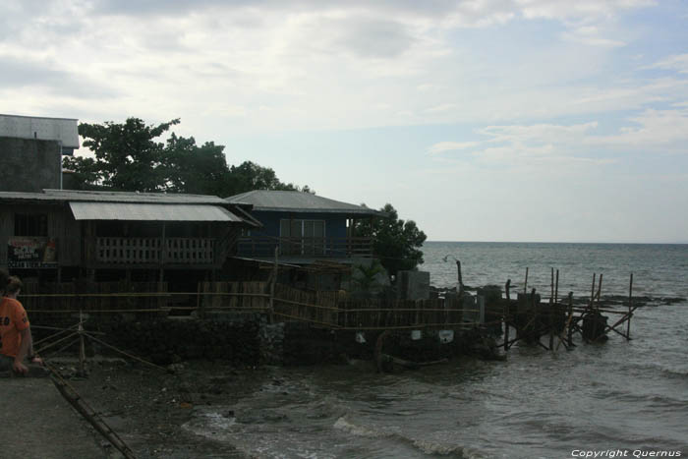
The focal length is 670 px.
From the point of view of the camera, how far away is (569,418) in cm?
2034

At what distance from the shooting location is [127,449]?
9812 millimetres

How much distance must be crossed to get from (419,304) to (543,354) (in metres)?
9.16

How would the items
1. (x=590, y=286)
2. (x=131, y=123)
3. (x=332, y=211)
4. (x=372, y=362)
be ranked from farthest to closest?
(x=590, y=286), (x=131, y=123), (x=332, y=211), (x=372, y=362)

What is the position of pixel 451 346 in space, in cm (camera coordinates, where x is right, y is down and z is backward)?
(446, 484, -2778)

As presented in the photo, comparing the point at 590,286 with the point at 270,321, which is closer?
the point at 270,321

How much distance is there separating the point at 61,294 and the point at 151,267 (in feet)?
13.4

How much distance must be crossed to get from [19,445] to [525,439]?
42.7 ft

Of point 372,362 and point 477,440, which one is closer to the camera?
point 477,440

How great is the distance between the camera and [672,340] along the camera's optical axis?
39500 mm

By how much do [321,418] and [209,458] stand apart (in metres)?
4.89

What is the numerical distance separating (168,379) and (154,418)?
4.32 meters

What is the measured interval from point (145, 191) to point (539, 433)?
34.2 meters

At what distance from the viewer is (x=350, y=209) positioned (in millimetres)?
35594

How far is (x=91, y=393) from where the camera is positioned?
59.4 ft

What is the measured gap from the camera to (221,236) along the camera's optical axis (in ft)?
88.6

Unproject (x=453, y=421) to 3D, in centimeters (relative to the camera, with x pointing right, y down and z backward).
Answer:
(315, 551, -1930)

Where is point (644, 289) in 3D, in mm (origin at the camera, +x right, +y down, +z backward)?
(34439, 6877, -76938)

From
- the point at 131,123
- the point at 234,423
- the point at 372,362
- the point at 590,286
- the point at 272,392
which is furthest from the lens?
the point at 590,286

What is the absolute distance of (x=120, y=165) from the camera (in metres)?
45.9

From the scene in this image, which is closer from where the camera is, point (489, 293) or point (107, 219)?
point (107, 219)

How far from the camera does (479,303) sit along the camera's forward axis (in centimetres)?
2914

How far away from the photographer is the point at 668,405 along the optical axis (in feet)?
74.8
